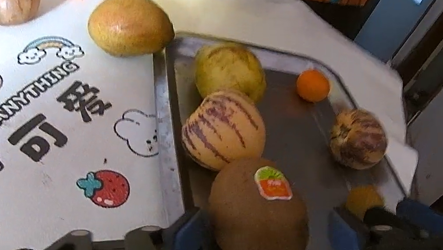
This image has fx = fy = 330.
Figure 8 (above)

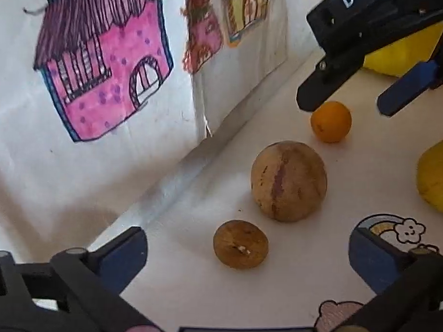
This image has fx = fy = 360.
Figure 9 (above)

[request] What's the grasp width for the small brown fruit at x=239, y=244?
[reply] About 1.1 in.
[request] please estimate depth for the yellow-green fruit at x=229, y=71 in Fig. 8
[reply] About 8.9 in.
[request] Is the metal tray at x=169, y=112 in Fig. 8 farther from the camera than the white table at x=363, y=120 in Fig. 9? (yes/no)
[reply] No.
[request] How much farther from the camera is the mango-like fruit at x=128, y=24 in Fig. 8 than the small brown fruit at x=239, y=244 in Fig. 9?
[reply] 1.7 in.
